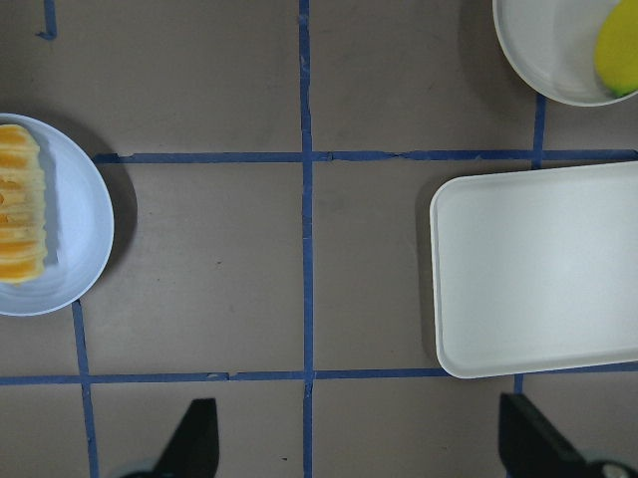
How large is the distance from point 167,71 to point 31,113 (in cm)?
14.3

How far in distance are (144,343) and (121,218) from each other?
5.42 inches

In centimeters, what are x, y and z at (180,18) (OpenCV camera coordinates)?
(-13.9, -21.0, 44.3)

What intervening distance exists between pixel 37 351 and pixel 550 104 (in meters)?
0.603

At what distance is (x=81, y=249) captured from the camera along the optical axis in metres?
0.477

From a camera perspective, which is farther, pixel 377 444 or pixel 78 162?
pixel 377 444

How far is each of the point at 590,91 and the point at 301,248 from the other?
33.2cm

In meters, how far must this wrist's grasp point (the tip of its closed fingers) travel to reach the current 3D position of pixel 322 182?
0.336

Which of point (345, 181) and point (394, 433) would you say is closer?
point (345, 181)

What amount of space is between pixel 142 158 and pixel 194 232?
9.1cm

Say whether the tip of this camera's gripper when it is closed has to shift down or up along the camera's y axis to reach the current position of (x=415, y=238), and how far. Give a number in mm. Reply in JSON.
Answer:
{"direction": "up", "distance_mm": 57}

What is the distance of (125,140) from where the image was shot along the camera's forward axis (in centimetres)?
46.3

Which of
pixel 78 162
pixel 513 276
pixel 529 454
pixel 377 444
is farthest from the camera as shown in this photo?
pixel 377 444

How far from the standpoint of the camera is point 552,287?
50.2 cm

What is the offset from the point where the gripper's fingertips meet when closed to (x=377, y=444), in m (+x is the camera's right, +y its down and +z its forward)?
(0.050, 0.181, 0.372)

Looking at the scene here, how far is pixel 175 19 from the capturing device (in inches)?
17.43

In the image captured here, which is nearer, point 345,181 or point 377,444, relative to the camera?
point 345,181

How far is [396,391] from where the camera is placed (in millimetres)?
520

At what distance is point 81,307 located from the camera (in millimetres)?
493

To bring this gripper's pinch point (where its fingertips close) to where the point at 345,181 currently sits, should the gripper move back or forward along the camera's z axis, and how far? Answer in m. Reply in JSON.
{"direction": "forward", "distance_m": 0.316}

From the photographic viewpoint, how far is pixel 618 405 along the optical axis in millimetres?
533

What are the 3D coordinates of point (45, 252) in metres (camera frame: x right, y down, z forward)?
(-0.283, 0.017, 0.465)

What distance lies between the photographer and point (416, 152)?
473mm

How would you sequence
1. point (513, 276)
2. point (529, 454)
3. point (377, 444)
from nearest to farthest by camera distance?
point (529, 454), point (513, 276), point (377, 444)

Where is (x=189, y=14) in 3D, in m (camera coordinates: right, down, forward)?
(-0.130, -0.213, 0.442)

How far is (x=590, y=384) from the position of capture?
20.74 inches

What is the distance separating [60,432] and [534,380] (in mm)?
540
